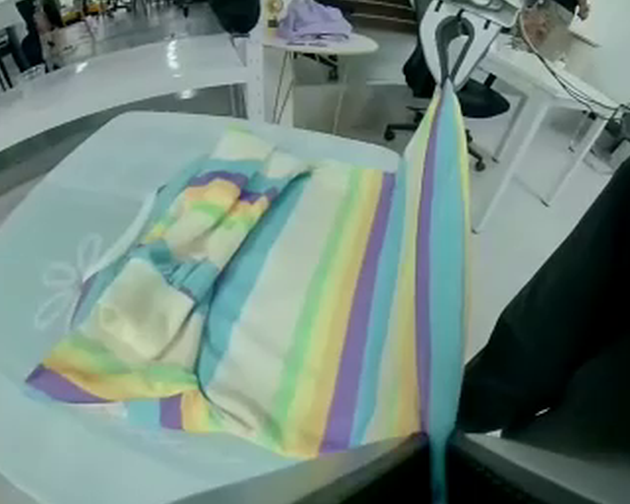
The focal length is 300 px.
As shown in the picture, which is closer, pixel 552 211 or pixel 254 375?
pixel 254 375

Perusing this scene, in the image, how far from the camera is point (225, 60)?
0.991 metres

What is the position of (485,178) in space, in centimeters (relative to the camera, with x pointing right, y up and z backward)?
(100.9, 49.4, -161.5)

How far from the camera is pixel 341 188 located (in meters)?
0.462

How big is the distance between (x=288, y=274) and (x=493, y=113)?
5.540 feet

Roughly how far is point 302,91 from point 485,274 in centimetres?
138.6

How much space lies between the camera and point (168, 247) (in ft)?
1.268

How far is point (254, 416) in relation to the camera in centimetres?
25.4

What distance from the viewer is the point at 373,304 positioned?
331mm

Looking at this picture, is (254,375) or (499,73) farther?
(499,73)

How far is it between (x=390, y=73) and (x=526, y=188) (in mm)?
1185

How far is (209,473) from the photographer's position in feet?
0.728

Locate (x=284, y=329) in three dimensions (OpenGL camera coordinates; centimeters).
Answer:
(-3.3, -7.9, -31.1)

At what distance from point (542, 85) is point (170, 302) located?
4.399 feet

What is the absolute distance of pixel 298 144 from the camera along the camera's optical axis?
53.9 cm

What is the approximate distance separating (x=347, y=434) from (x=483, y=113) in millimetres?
1770

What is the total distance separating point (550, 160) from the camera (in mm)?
1880

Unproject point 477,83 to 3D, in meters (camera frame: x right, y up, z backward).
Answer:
(0.899, 1.082, -1.537)

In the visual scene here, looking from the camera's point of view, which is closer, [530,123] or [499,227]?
[530,123]

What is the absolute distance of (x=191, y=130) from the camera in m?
0.553

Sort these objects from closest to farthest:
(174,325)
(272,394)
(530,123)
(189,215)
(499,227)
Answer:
(272,394)
(174,325)
(189,215)
(530,123)
(499,227)

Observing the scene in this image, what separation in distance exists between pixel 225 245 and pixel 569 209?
2.102 metres

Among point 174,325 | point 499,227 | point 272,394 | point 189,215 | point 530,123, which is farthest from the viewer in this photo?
point 499,227
